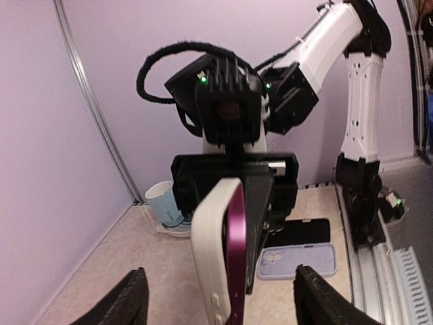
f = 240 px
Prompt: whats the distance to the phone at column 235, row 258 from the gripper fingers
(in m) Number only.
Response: 0.023

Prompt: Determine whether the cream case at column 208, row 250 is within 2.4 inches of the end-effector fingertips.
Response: yes

